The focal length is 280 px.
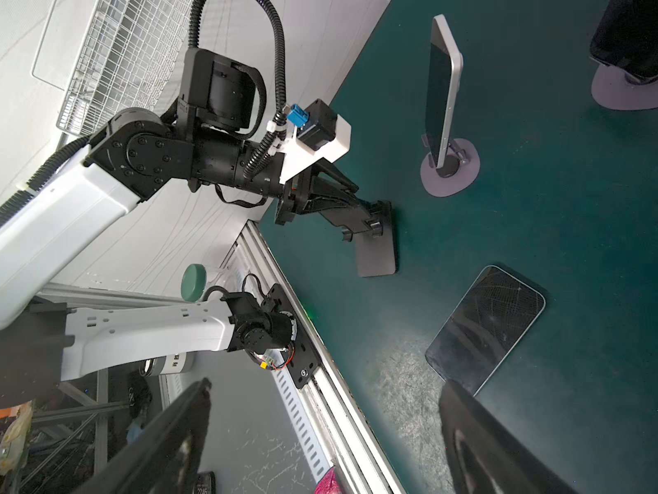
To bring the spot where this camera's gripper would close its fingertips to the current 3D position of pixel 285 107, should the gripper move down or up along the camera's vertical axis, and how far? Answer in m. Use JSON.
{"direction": "up", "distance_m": 0.166}

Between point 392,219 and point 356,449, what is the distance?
1.090ft

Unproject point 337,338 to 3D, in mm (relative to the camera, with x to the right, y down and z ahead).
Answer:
(15, 146, 482)

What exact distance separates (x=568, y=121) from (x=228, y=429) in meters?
0.779

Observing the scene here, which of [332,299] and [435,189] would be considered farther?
[332,299]

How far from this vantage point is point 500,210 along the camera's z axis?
361mm

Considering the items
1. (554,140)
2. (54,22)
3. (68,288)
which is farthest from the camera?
(68,288)

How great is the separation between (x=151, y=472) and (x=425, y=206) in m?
0.423

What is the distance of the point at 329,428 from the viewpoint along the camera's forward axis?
0.454m

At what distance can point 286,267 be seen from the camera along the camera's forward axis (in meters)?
0.609

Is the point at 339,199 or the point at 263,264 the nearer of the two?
the point at 339,199

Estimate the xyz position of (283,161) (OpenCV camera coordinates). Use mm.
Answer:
(-52, -92, 311)

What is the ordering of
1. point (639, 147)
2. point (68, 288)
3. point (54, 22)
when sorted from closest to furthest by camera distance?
point (639, 147) → point (54, 22) → point (68, 288)

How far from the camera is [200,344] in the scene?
15.79 inches

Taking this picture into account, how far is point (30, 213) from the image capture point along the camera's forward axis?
232 mm

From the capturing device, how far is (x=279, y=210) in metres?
0.320

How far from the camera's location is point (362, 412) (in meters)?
0.425

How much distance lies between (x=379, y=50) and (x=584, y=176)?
0.443 metres

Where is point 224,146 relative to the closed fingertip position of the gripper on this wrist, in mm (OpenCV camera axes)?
(-114, -152, 206)

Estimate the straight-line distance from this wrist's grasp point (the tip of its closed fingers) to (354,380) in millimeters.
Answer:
380

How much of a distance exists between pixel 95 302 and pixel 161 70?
19.97 inches

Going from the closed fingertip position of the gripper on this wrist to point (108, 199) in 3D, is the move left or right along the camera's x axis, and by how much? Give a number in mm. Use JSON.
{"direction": "left", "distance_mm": 204}

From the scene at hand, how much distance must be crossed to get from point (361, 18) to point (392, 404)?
28.04 inches

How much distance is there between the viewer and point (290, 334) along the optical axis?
52.4cm

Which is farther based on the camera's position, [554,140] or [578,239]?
[554,140]

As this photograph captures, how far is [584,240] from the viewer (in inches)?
11.91

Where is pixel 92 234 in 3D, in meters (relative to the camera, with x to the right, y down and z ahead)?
(-0.229, -0.011, 0.262)
